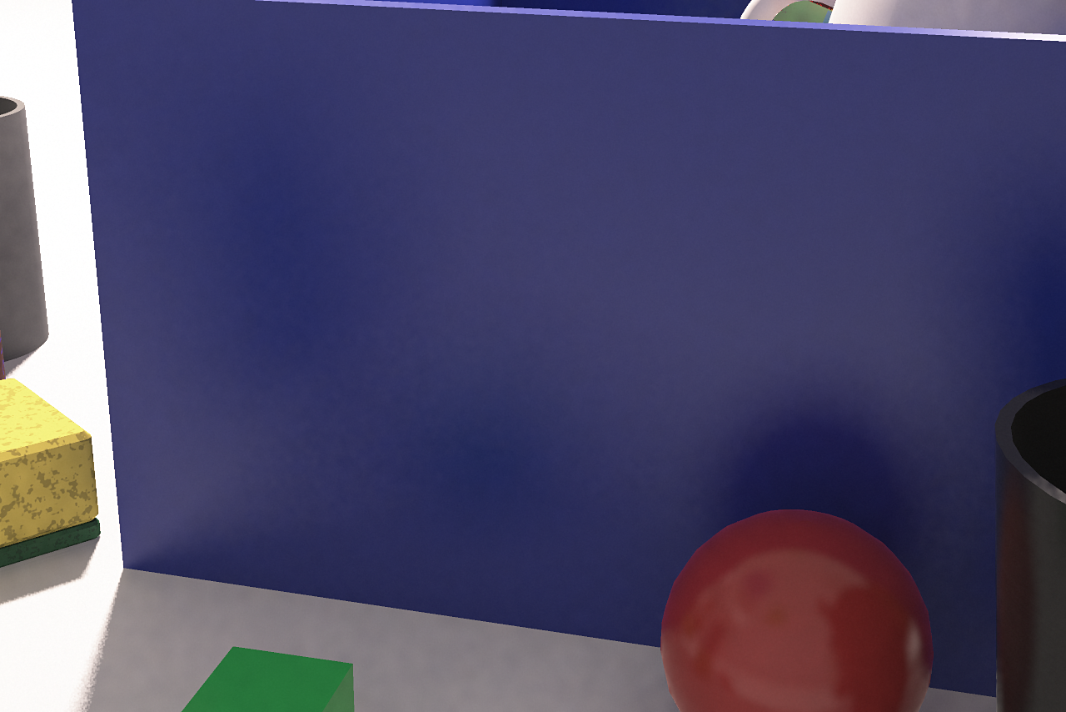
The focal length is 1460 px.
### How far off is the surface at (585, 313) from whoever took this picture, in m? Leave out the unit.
0.375

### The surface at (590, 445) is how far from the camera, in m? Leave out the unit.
0.387

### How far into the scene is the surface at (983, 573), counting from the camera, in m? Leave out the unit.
0.372

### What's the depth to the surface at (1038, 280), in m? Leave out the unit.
0.344

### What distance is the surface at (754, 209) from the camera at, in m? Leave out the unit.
0.355

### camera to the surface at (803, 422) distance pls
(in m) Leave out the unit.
0.370

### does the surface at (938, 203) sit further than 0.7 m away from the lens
no

